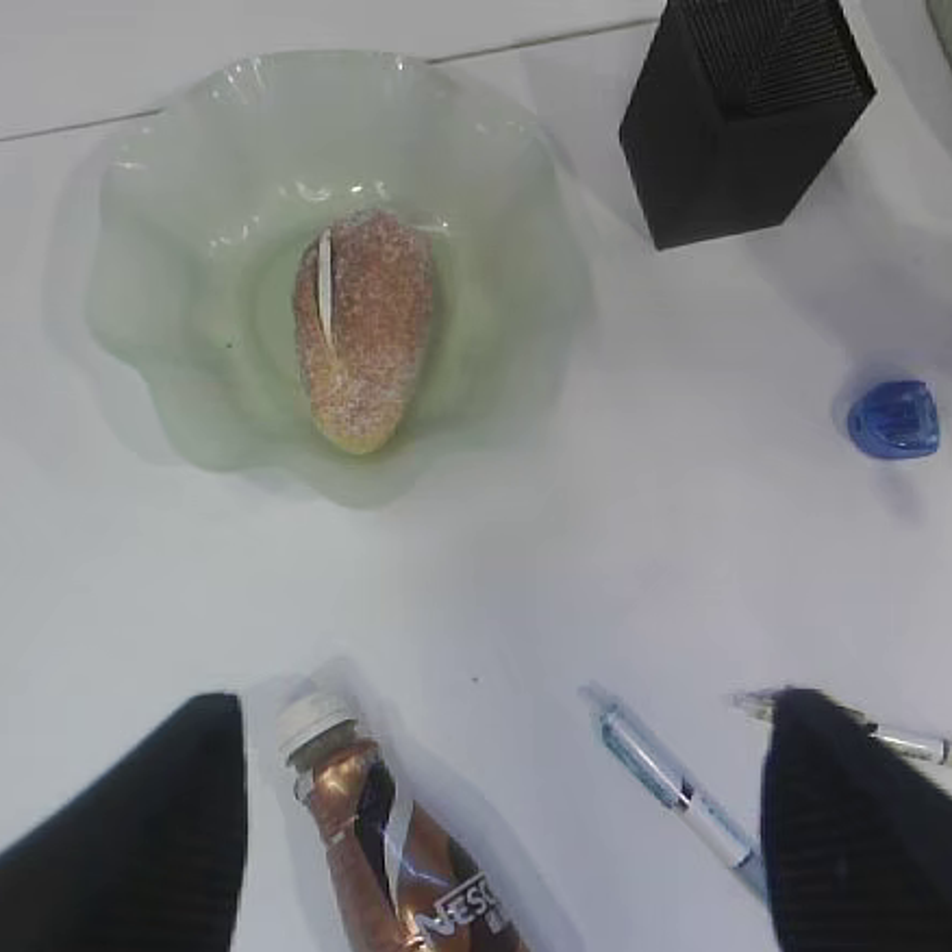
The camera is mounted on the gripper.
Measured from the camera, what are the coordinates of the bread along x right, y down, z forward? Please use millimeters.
[-53, -58, 453]

